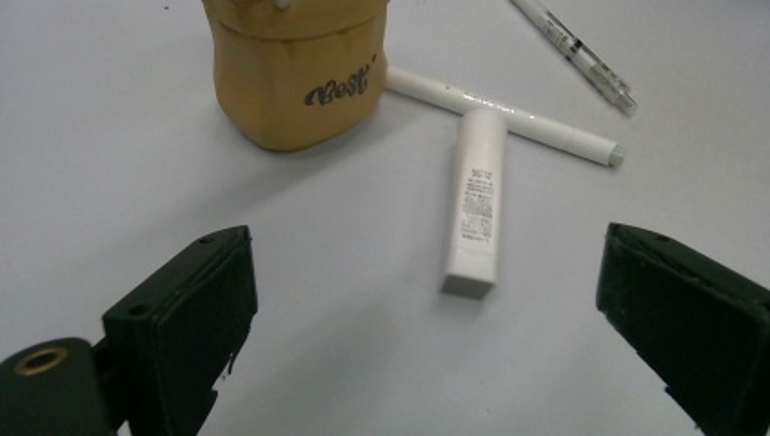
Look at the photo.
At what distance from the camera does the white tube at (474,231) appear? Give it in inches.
~6.1 in.

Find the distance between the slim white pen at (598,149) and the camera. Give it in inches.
~7.9 in.

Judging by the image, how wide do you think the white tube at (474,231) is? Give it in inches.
~0.7 in.

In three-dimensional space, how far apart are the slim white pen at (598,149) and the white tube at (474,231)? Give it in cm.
~9.6 cm.

